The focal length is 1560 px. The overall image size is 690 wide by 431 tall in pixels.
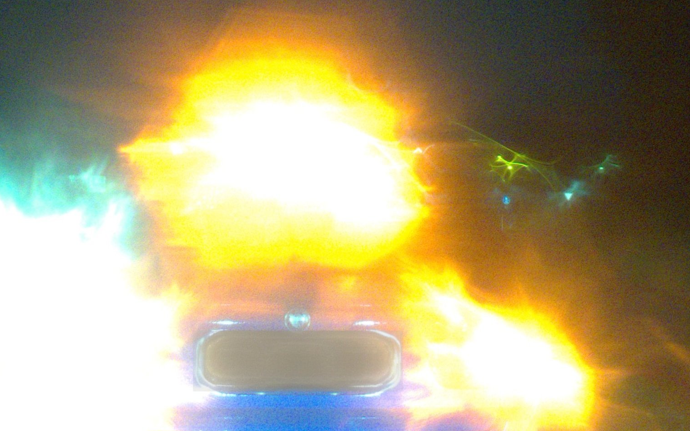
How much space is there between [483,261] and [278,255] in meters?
0.70

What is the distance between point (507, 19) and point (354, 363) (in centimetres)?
127

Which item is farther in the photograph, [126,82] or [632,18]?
[632,18]

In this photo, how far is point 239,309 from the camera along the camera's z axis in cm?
527

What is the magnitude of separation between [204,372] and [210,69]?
1.03m

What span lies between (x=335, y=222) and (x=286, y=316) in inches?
14.5

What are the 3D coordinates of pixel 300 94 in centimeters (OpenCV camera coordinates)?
(-15, -41, 530)

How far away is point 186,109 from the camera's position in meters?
5.34

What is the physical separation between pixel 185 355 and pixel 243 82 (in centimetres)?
94

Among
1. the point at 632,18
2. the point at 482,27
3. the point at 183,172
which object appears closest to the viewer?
the point at 482,27

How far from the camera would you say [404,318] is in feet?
17.3

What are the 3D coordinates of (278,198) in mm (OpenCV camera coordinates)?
(-231, -57, 5365)

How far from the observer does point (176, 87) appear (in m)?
5.41

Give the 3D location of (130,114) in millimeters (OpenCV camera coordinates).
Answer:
(-739, -344, 5374)

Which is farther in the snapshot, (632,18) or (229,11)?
(632,18)

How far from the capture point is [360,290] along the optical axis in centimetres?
529

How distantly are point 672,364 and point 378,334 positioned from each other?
9.08 meters

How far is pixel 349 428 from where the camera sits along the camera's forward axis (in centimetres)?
522

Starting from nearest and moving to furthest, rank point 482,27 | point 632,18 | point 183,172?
point 482,27 < point 183,172 < point 632,18

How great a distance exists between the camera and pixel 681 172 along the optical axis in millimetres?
37095

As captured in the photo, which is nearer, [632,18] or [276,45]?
[276,45]

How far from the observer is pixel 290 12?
5.23 metres

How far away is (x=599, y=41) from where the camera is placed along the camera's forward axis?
50.7 m
